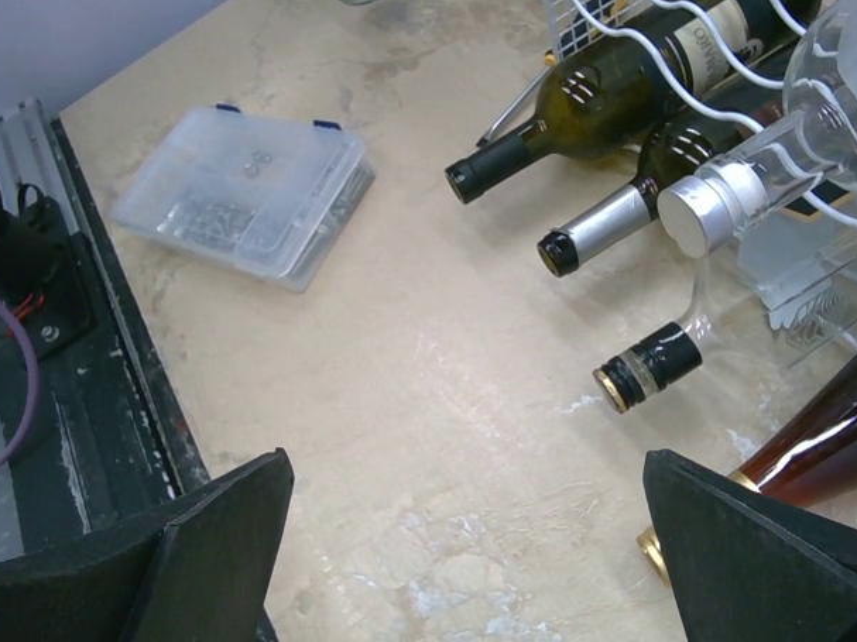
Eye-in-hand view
Would pushing the wine bottle @ (604, 95) toward the gripper mean moving it leftward in the camera's view?
Yes.
After mirroring the image left-to-right, is the wine bottle @ (604, 95) on the left or right side?
Left.
